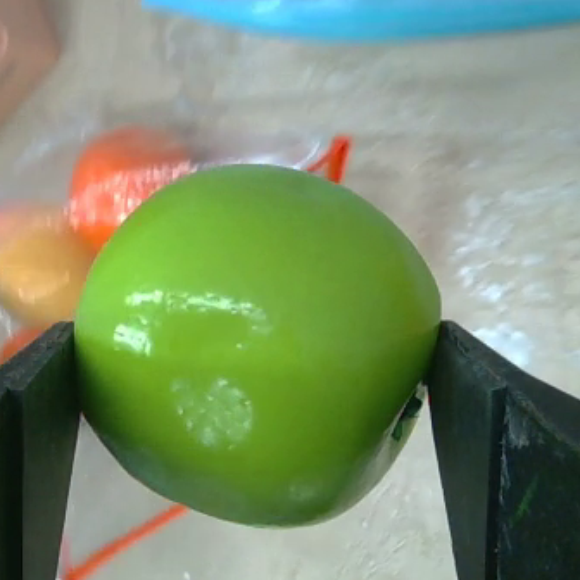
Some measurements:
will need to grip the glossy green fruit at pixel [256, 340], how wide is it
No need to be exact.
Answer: Close to 7 cm.
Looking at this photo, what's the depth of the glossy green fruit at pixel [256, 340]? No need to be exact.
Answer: Somewhere near 11 cm.
